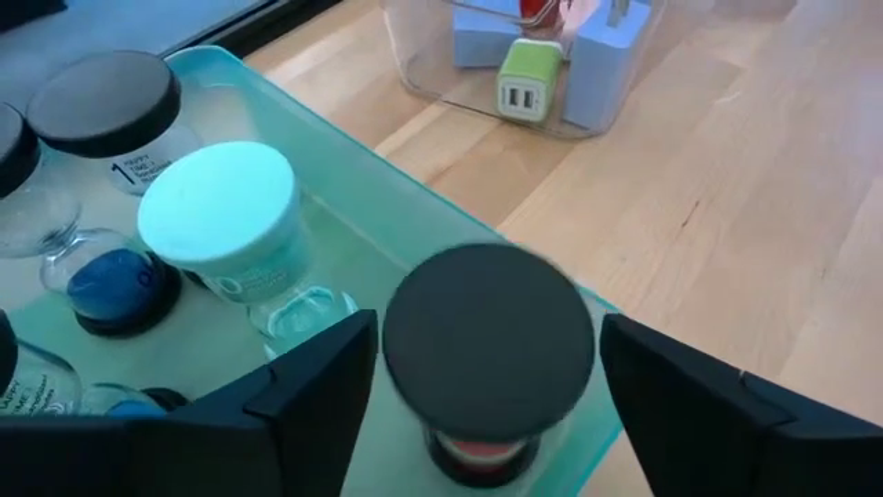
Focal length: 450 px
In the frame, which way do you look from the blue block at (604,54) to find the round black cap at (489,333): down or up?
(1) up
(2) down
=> 2
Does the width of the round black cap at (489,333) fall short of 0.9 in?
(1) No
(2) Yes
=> 1
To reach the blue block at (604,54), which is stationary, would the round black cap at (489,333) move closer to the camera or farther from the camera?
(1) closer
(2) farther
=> 2
